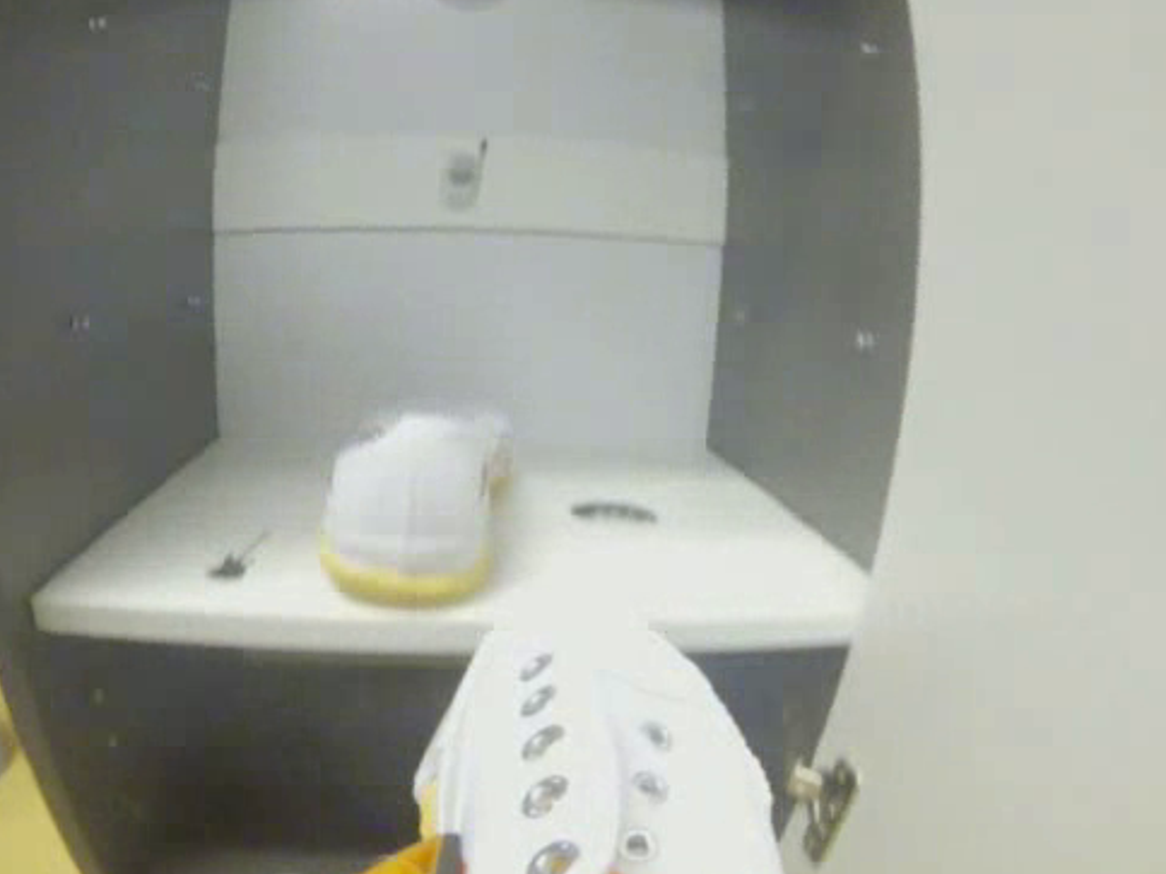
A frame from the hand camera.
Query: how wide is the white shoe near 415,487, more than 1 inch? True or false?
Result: True.
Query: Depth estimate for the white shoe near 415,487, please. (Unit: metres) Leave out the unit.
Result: 0.258
